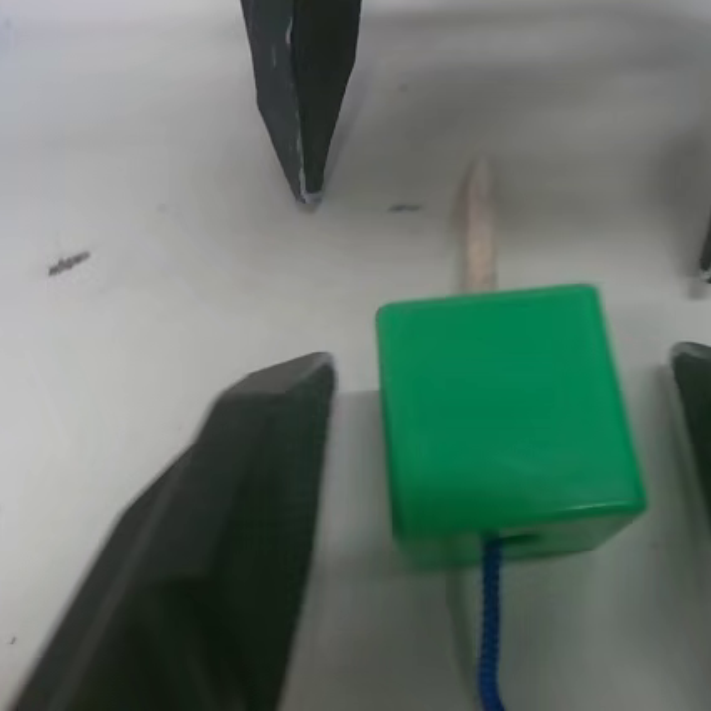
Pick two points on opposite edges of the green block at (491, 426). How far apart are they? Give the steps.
Real size ~ 2.9 cm
Endpoints: (388, 438), (623, 411)
Apparent size = sqrt((623 - 388)**2 + (438 - 411)**2) = 237 px
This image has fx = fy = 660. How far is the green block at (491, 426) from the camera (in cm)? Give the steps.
Distance from the camera = focal length * real size / apparent size = 660 * 2.9 / 237 = 8.1 cm
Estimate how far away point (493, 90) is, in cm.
14.1
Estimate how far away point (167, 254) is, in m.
0.120
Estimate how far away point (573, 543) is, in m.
0.086
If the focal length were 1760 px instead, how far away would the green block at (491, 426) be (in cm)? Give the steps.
Distance from the camera = focal length * real size / apparent size = 1760 * 2.9 / 237 = 21.5 cm
